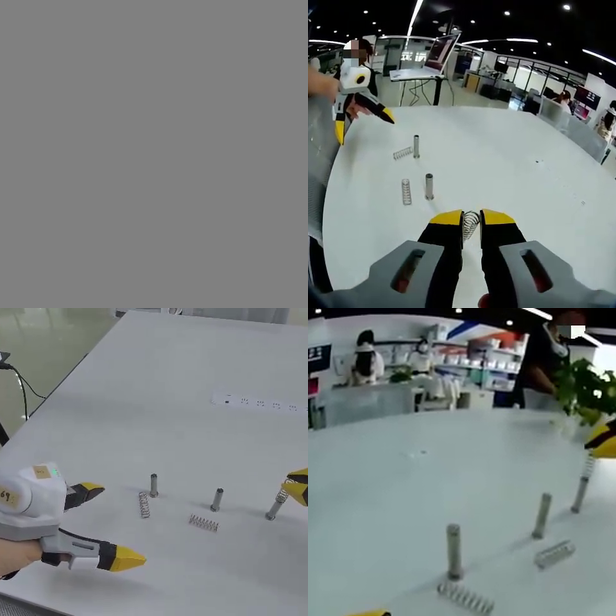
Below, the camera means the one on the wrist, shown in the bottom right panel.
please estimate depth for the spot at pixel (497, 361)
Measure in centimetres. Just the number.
480.6
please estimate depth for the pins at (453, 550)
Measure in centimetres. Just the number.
19.1
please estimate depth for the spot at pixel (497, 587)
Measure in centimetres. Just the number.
19.2
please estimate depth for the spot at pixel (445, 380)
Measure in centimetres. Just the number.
269.9
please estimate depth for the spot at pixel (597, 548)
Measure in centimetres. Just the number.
23.4
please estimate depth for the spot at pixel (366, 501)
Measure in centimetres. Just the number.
34.1
